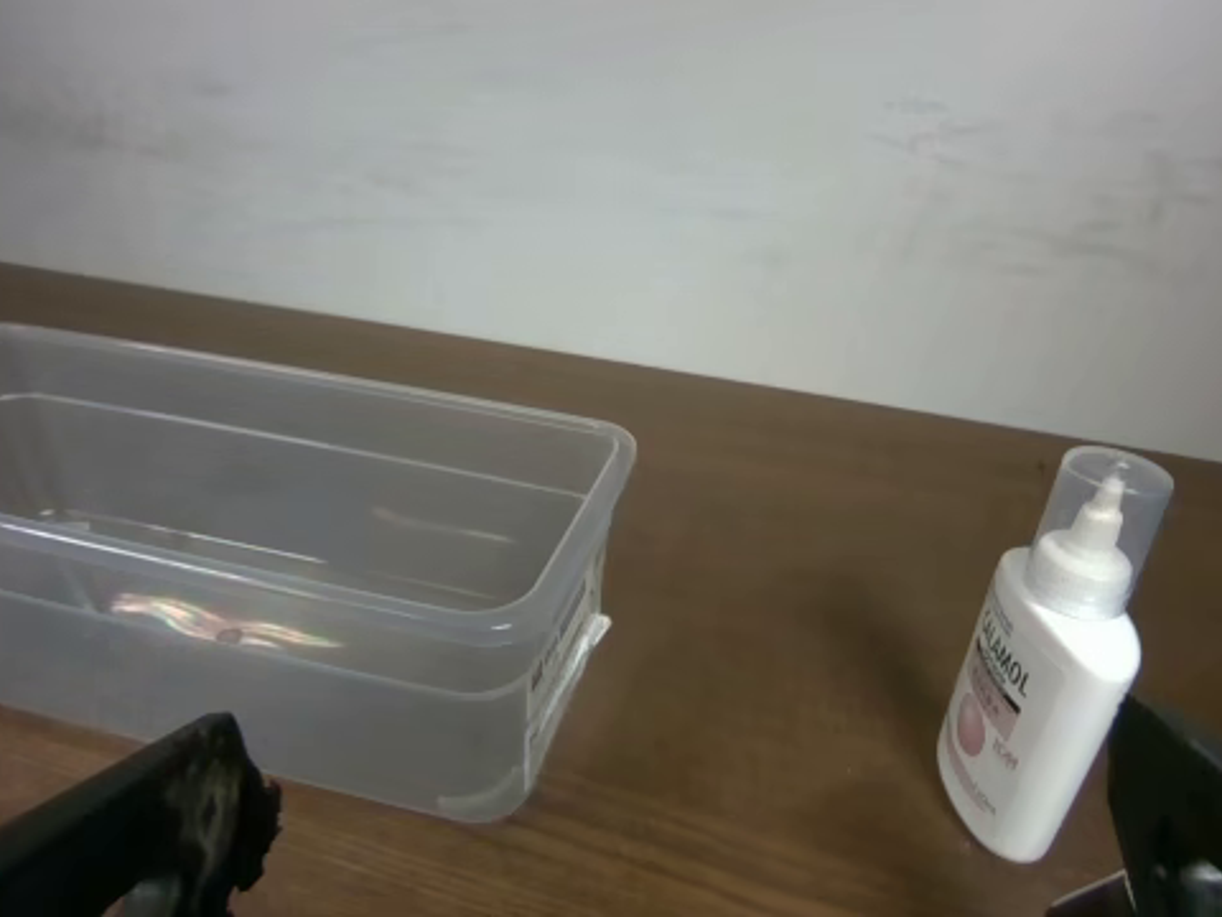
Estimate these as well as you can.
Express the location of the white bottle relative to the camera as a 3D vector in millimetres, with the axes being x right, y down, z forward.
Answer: [119, 60, 241]
